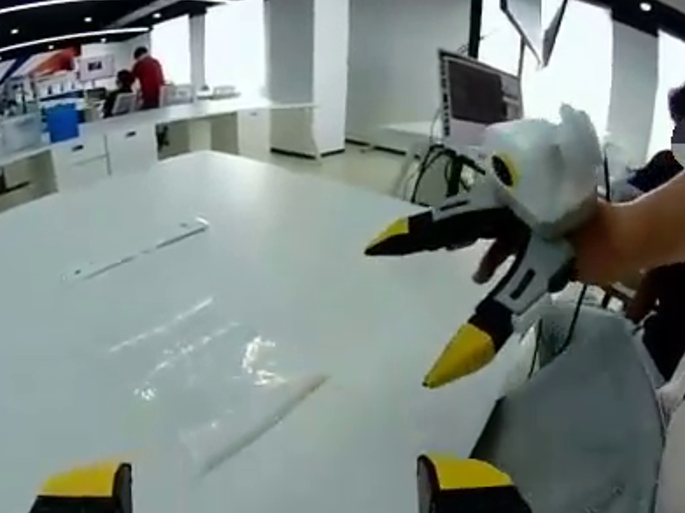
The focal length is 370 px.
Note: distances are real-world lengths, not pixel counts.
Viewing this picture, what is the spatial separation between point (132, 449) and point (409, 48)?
508.9cm

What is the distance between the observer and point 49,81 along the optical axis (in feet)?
14.84

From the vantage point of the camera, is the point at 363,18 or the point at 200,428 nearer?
the point at 200,428

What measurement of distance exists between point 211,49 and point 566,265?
21.719 feet

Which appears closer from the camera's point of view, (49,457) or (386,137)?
(49,457)

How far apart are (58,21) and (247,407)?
7.72 m

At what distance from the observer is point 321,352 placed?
41.2 cm

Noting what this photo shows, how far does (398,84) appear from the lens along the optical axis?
453.8cm

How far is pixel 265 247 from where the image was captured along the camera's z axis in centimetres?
62.6

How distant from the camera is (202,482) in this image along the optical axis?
246 millimetres

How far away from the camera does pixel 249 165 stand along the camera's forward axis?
111.4 cm

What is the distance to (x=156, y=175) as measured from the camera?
98.6cm

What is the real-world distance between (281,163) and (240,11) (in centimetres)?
306.9

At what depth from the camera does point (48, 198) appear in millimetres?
812

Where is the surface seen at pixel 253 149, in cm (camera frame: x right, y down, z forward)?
(-81.4, -102.6, 335.6)

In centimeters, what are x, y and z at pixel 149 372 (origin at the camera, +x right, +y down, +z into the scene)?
(-20.3, 12.3, 34.4)

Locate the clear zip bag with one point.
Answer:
(226, 393)

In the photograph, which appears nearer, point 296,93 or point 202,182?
point 202,182
